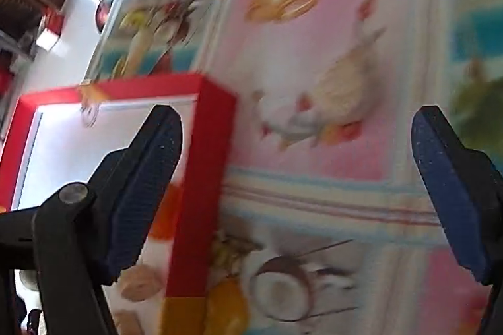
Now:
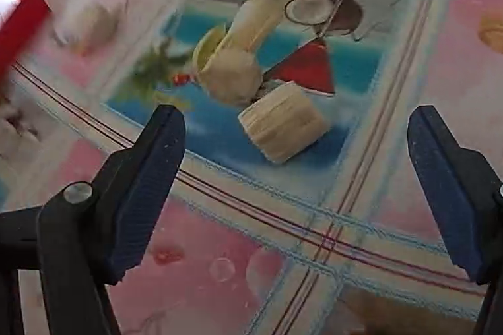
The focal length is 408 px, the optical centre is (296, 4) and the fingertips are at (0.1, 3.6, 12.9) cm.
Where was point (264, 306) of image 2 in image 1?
out of view
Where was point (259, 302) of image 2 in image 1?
out of view
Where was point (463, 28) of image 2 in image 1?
out of view
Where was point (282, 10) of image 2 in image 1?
out of view
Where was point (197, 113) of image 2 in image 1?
out of view
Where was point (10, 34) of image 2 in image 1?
[207, 151]
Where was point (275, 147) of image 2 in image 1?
out of view
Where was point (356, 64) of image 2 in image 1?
out of view
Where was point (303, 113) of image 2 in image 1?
out of view
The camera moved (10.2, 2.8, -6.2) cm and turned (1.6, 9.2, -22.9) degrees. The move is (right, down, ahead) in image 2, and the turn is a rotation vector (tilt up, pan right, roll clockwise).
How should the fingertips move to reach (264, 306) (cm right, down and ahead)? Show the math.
Same point in image 1: out of view, so can't triangulate
Estimated depth ~ 11.2 cm
Right of the camera ~ -1.1 cm
Down from the camera ~ 10.5 cm
From the fingertips = (right, down, depth) - fingertips = (-1.1, 10.5, 11.2) - (0.1, 3.6, 12.9) = (-1.2, 6.9, -1.7) cm
Between the fingers? no
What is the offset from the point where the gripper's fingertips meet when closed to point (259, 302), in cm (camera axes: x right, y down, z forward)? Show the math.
Same point in image 1: out of view, so can't triangulate
Estimated depth ~ 11.3 cm
Right of the camera ~ -1.3 cm
Down from the camera ~ 10.3 cm
From the fingertips = (right, down, depth) - fingertips = (-1.3, 10.3, 11.3) - (0.1, 3.6, 12.9) = (-1.4, 6.7, -1.6) cm
Between the fingers? no
